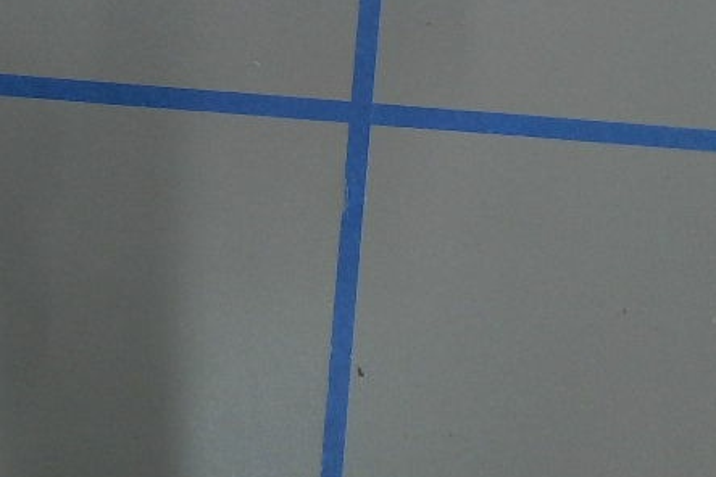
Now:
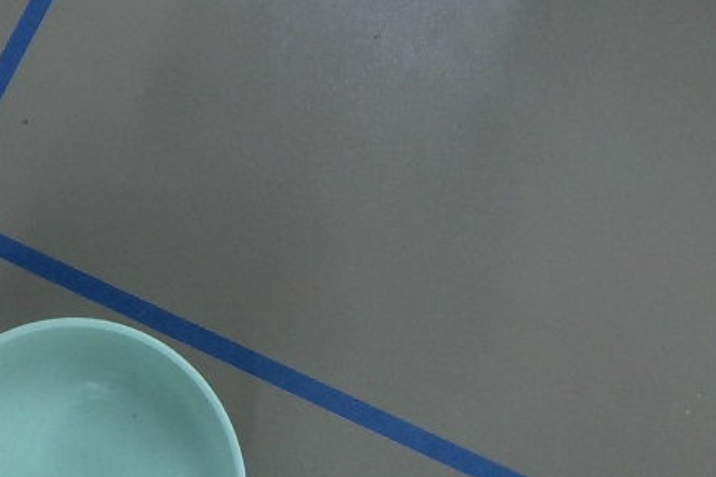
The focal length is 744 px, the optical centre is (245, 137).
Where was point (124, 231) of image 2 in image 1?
out of view
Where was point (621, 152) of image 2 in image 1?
out of view
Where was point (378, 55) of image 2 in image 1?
out of view
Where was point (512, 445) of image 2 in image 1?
[118, 61]
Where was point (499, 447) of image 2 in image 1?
[106, 66]
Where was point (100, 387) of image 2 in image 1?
out of view
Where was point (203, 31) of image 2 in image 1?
out of view
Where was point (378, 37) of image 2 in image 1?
out of view
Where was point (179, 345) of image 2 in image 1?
out of view
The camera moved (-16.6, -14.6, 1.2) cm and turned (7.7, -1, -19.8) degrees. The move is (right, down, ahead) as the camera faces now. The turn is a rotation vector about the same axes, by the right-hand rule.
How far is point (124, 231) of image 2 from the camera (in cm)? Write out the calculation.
In image 1: out of view, so can't triangulate
Estimated depth ≈ 34.7 cm
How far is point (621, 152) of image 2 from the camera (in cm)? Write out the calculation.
In image 1: out of view, so can't triangulate
Estimated depth ≈ 35.5 cm
